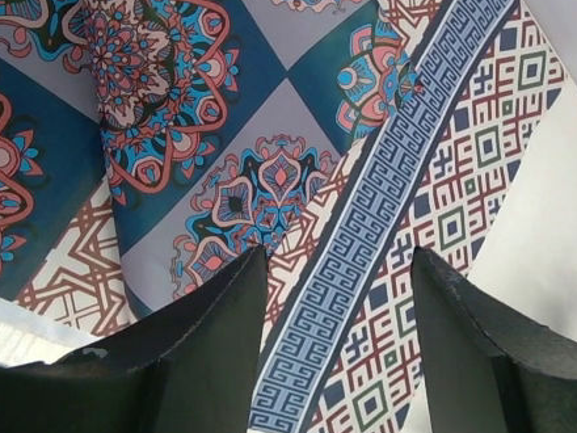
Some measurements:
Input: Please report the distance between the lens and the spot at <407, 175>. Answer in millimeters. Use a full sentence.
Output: The camera sees the spot at <407, 175> at a depth of 300 mm.
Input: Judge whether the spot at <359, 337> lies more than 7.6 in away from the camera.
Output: yep
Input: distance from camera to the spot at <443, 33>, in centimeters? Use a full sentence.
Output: The distance between the lens and the spot at <443, 33> is 29.1 cm.
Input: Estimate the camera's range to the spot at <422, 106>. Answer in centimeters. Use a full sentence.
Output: The z-distance from the camera to the spot at <422, 106> is 29.7 cm.
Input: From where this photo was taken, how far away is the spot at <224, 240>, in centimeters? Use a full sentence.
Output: The camera is separated from the spot at <224, 240> by 22.8 cm.
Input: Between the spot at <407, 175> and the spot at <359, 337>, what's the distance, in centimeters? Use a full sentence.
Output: From the spot at <407, 175> to the spot at <359, 337> it is 10.0 cm.
